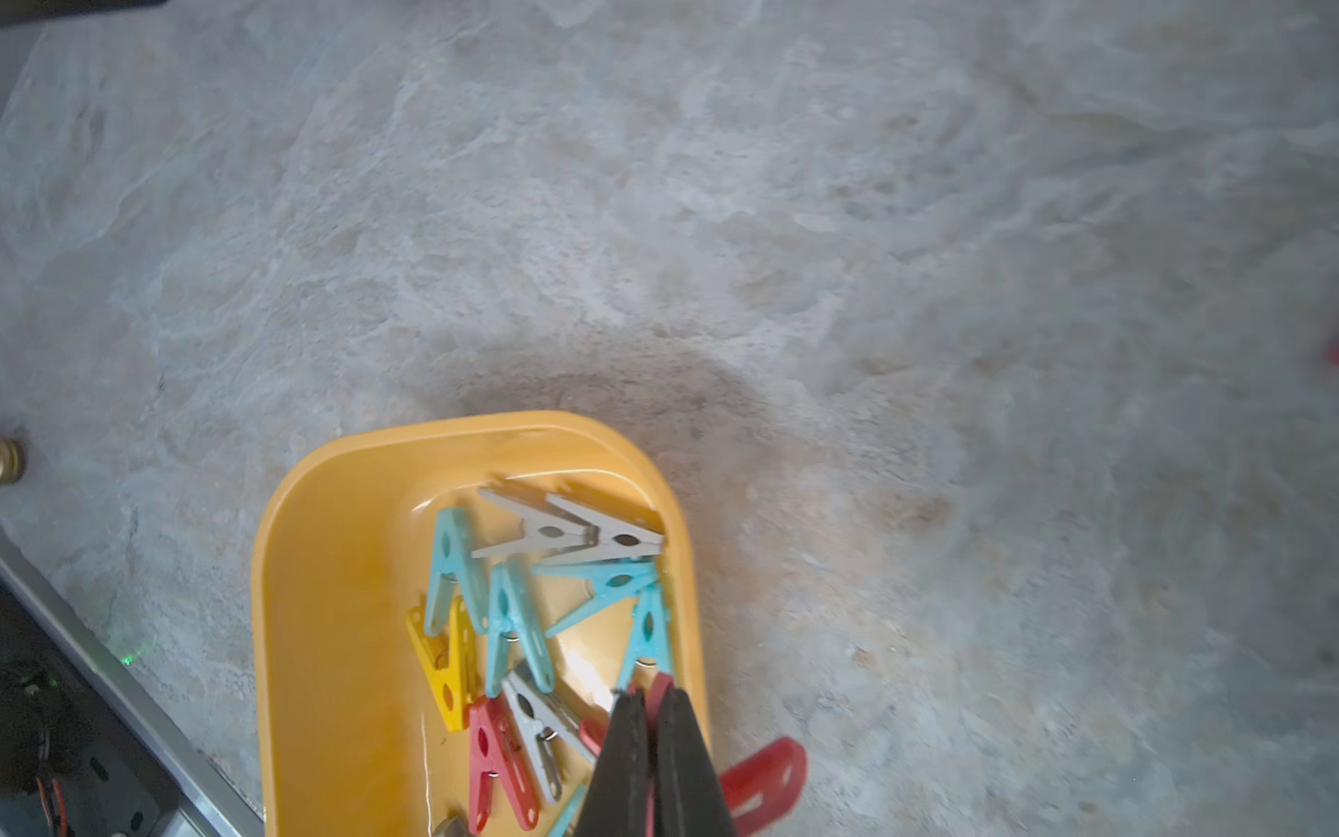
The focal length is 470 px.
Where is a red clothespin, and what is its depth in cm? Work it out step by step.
Pixel: (495, 759)
Opposite edges: (470, 766), (524, 765)
Size in pixels = sqrt((524 - 470)**2 + (766 - 765)**2) = 54 px
Real size ~ 2.4 cm
Depth = focal length * real size / size in pixels = 470 * 2.4 / 54 = 20.9 cm
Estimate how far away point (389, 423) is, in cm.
24.1
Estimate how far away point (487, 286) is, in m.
0.233
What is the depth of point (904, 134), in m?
0.196
